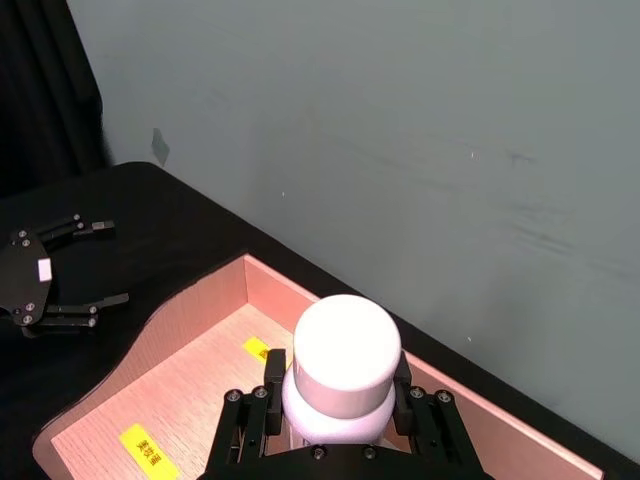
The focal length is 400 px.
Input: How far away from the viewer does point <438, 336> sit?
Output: approx. 45.1 centimeters
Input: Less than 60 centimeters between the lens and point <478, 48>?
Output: yes
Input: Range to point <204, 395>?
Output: approx. 28.4 centimeters
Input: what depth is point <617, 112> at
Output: approx. 25.6 centimeters
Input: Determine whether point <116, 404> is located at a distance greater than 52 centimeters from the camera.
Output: no
